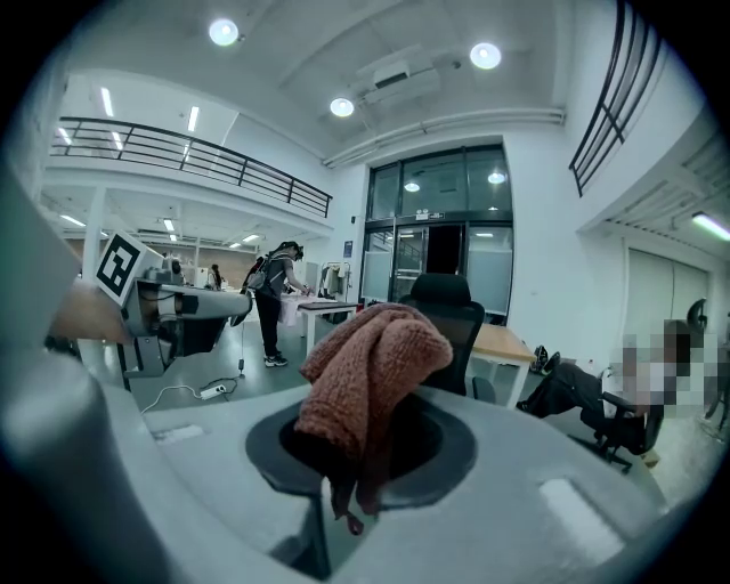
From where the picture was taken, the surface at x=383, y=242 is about 4.24 m away.
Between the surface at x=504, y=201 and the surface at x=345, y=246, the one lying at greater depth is the surface at x=345, y=246.
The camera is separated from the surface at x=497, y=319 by 2.79 m.
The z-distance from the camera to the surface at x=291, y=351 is 2.20 m.
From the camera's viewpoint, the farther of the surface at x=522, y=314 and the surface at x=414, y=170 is the surface at x=414, y=170.
